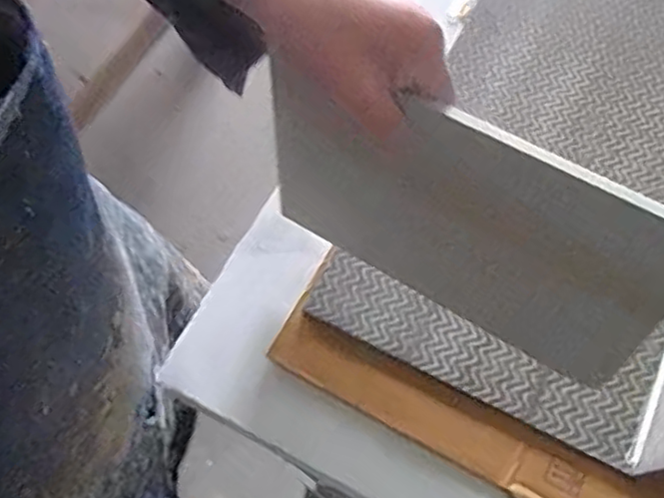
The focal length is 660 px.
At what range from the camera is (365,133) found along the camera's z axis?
41.5 cm

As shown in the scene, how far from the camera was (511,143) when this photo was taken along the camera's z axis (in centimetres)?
36.1

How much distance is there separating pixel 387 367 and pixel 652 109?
0.379 metres

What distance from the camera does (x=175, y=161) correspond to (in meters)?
1.509

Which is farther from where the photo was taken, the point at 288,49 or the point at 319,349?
the point at 319,349

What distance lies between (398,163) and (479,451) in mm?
251

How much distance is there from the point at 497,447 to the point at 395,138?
0.271 m

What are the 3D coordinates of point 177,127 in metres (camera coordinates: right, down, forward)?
(-0.357, -0.281, 1.528)

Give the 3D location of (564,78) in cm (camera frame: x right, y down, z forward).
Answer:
(23.8, -17.5, 67.0)

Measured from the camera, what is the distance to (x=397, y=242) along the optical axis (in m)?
0.489

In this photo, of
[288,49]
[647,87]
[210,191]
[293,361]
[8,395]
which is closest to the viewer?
[8,395]

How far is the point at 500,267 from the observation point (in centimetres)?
44.1

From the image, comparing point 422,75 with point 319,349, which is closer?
point 422,75

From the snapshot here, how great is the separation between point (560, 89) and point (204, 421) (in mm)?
1011

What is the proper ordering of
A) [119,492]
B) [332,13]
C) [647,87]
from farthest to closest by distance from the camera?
[647,87] → [119,492] → [332,13]

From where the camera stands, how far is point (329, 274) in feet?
1.905

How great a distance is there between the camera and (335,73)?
388 millimetres

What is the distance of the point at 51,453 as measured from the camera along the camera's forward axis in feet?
1.141

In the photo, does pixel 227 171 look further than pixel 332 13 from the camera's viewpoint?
Yes

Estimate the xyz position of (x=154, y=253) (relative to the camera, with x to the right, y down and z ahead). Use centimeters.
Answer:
(-17.0, 0.5, 63.4)

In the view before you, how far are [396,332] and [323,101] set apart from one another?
223 mm

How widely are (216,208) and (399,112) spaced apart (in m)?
1.180

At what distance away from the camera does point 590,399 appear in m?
0.533
